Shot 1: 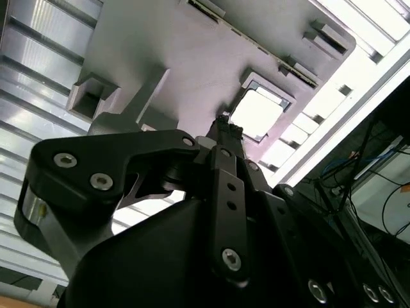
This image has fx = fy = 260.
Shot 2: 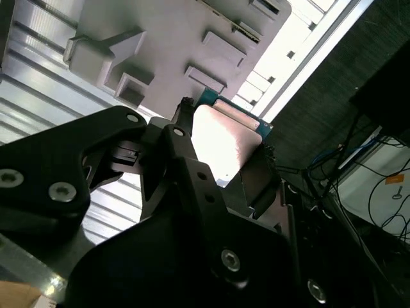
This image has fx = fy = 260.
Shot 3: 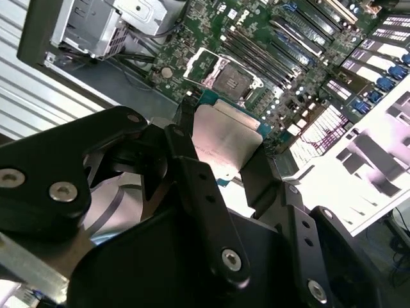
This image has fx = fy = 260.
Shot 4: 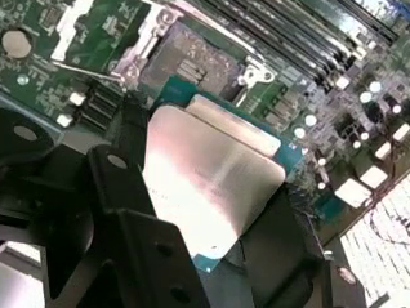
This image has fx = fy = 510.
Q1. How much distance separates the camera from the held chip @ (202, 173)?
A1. 14.5cm

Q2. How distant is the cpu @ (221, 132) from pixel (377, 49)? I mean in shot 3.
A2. 39.3cm

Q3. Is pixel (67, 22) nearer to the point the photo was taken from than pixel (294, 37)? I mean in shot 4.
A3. Yes

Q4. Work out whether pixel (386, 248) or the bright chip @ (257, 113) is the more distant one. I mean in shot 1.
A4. Pixel (386, 248)

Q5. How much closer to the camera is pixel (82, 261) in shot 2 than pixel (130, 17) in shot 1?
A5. 17.2cm

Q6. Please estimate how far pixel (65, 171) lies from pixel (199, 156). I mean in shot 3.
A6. 8.9cm

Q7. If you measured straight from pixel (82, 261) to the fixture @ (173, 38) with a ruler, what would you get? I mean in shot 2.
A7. 31.2cm

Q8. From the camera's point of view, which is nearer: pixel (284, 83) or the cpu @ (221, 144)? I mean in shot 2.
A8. The cpu @ (221, 144)

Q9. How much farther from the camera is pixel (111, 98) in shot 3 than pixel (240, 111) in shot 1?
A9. 9.5cm

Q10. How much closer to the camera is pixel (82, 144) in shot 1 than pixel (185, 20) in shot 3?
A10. 35.2cm

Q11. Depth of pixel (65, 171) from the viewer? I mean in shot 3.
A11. 6.8cm

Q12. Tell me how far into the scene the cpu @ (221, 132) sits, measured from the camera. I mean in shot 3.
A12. 14.2cm

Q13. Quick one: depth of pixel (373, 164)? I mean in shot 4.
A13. 38.7cm

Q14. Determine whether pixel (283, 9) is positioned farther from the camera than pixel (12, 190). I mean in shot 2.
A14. Yes

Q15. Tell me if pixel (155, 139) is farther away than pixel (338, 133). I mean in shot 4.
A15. No

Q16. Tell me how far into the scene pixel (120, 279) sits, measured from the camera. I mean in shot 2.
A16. 5.5cm

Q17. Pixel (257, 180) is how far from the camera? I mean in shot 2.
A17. 13.6cm

